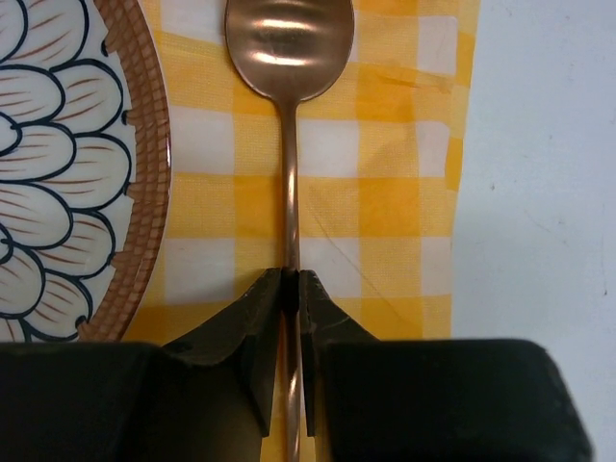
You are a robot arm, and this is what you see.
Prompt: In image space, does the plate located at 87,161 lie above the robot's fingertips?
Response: Yes.

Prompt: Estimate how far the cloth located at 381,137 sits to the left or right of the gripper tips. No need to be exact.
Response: From here, 0.04 m to the right.

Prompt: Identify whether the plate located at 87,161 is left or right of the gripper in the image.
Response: Left, no doubt.

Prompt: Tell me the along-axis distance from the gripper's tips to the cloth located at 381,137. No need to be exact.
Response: Estimated 0.05 m.

